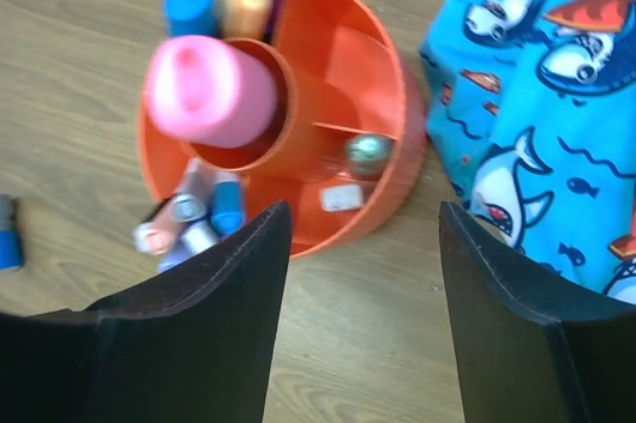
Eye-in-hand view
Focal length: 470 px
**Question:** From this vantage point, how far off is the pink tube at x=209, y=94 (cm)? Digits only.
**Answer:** 17.9

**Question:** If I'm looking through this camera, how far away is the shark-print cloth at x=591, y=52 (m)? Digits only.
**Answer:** 0.249

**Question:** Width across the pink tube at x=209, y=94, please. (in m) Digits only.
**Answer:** 0.051

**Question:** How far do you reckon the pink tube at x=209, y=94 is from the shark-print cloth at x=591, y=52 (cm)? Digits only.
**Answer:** 19.2

